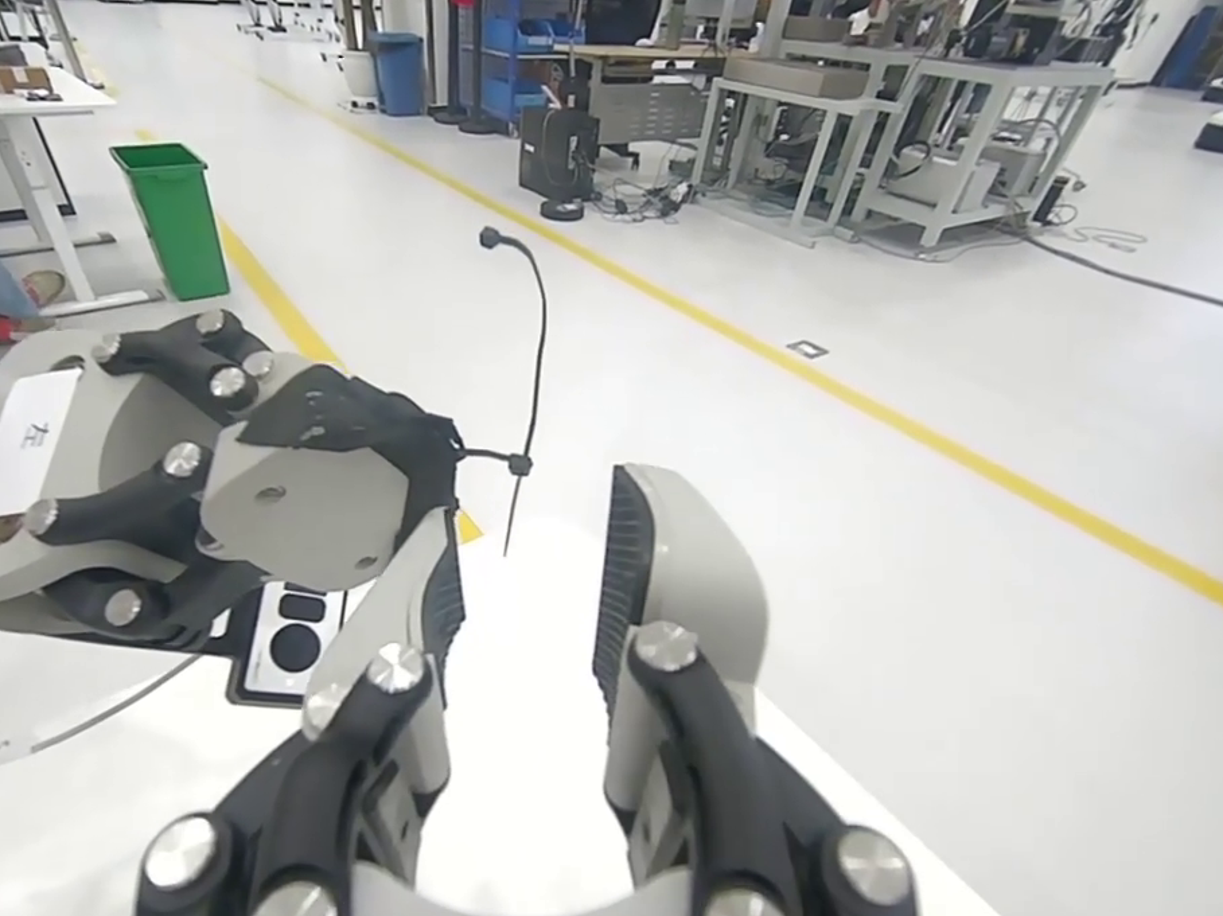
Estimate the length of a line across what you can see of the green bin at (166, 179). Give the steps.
Real size: about 23.1 cm
Edge pixels: (147, 230), (210, 203)
Apparent size = sqrt((210 - 147)^2 + (230 - 203)^2) = 69 px
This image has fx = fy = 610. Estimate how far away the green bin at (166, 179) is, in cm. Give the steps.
Distance = focal length * real size / apparent size = 610 * 23.1 / 69 = 204.2 cm
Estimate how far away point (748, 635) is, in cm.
9.1
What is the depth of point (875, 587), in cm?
141.8
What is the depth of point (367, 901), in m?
0.061
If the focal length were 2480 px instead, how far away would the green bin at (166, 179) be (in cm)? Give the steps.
Distance = focal length * real size / apparent size = 2480 * 23.1 / 69 = 830.3 cm
